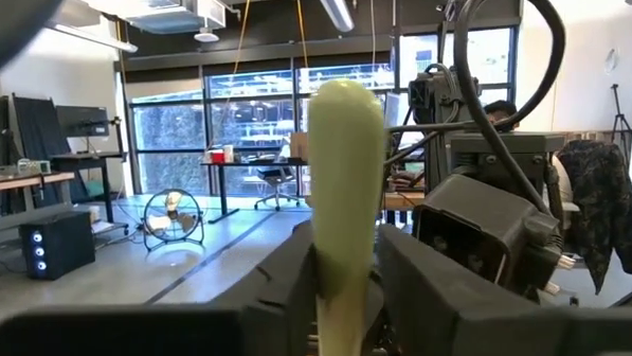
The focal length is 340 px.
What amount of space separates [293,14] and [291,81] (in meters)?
0.835

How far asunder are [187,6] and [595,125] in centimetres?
484.2

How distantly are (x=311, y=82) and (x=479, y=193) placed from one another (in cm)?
454.4

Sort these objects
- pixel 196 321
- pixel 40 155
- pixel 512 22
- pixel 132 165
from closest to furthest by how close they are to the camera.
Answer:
pixel 196 321
pixel 40 155
pixel 512 22
pixel 132 165

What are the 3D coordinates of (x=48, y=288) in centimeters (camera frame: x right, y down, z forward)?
(-210.7, 86.9, 266.5)

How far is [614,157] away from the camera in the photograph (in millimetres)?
1763

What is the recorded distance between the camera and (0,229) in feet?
9.080

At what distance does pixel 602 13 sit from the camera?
140.98 inches

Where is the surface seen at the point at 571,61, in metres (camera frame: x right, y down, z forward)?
(2.794, -1.271, 3.713)

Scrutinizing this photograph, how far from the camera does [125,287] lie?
104.69 inches

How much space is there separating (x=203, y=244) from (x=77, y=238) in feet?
3.620

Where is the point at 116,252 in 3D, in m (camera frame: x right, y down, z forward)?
(-1.989, 0.745, 3.399)

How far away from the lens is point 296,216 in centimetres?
437.4

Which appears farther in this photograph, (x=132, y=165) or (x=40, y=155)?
(x=132, y=165)

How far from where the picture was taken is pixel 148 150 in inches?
203.06

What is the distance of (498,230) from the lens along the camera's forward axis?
0.483 feet

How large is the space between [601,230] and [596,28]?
302.7cm

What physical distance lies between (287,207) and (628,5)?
4.344 meters

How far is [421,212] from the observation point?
0.171 meters

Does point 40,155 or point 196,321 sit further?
point 40,155

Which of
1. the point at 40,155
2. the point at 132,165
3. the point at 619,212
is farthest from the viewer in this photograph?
the point at 132,165

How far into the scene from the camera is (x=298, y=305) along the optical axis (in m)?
0.067
